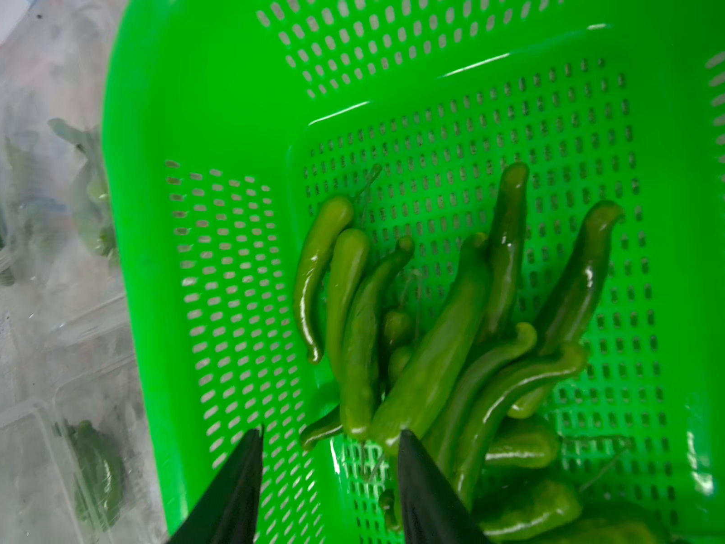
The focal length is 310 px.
Question: To move toward the green basket at (261, 99), should the gripper go up or down in the image?
[A] down
[B] up
Answer: B

Question: Does a move to the right take the gripper away from the green basket at (261, 99)?
[A] No
[B] Yes
Answer: B

Question: If the curved pepper at (440, 440) stays put, which way does the green basket at (261, 99) go to reach it, right or left?
[A] right
[B] left
Answer: A

Question: Select up or down. In the frame, which way is the green basket at (261, 99) from the curved pepper at (440, 440)?
[A] down
[B] up
Answer: B

